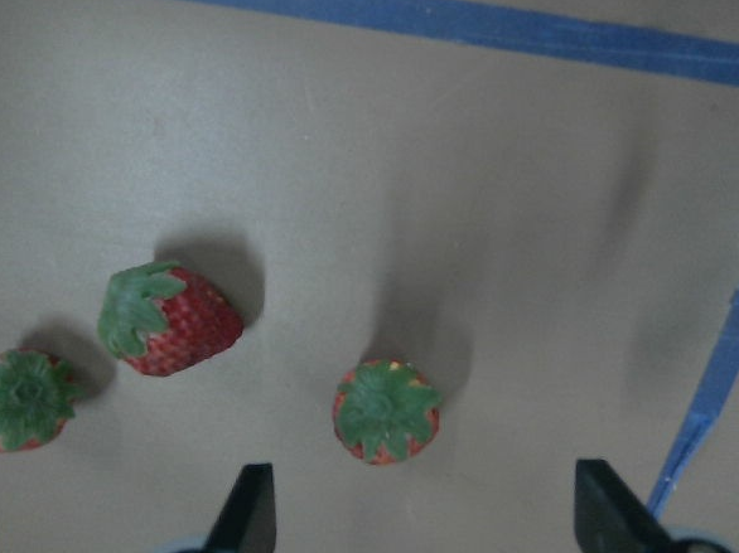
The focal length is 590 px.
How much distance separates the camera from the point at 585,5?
0.461 feet

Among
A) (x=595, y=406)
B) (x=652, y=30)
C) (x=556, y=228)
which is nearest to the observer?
(x=652, y=30)

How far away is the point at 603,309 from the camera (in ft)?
0.558

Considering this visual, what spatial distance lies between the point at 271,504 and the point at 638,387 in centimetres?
11.4

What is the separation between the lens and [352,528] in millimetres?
211

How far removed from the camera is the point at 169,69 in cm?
15.5

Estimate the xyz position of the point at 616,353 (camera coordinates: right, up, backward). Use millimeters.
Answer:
(74, -23, -175)

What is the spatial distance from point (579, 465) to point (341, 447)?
0.081 metres

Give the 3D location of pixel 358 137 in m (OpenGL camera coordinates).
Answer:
(-0.003, 0.037, -0.157)

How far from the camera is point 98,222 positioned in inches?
6.85

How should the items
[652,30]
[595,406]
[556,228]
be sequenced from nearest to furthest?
[652,30], [556,228], [595,406]

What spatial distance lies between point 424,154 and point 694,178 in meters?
0.072

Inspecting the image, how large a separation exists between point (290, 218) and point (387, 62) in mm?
50

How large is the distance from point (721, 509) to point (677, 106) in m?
0.136

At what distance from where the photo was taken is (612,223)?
16.0cm

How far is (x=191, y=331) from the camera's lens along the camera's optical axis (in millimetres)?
156

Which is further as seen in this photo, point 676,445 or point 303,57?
point 676,445

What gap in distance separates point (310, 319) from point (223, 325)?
27 millimetres

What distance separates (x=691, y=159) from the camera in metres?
0.152

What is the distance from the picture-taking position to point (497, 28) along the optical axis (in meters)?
0.144

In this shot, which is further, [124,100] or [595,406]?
[595,406]

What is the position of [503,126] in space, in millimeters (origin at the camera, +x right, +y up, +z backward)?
(35, 39, -153)

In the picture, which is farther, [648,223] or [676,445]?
[676,445]
